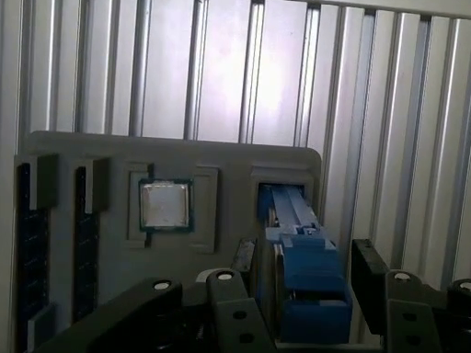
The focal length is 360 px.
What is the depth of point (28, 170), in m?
0.231
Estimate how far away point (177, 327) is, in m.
0.099
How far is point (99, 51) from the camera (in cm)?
25.1
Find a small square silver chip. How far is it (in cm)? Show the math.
Location: (165, 204)
Edges: (139, 206), (190, 204)
Span in pixels = √((190 − 139)² + (206 − 204)²) = 51 px
True span ≈ 3.5 cm
Depth = focal length × true span ÷ span in pixels = 360 × 3.5 ÷ 51 = 24.7 cm
